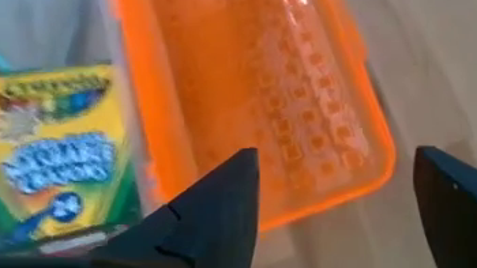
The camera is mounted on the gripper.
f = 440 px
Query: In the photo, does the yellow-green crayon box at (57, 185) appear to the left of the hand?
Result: yes
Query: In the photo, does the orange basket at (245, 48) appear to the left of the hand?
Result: yes
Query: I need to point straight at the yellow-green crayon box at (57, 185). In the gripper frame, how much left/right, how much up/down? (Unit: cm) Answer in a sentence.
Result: To line the gripper up with the yellow-green crayon box at (57, 185) in its own frame, it should move 13.9 centimeters to the left and 7.3 centimeters down.
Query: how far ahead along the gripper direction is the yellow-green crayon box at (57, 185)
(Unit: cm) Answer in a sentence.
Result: The gripper's remaining advance to be level with the yellow-green crayon box at (57, 185) is 10.3 centimeters.
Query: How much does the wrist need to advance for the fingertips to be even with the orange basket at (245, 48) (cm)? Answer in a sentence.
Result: Along the tool axis, the orange basket at (245, 48) sits beyond the tool tip by 20.7 centimeters.
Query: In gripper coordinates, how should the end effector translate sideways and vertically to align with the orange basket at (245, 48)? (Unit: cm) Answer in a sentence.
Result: In the gripper's own frame, pointing the fingers straight at the orange basket at (245, 48) calls for a shift of 4.9 centimeters to the left and 2.7 centimeters down.
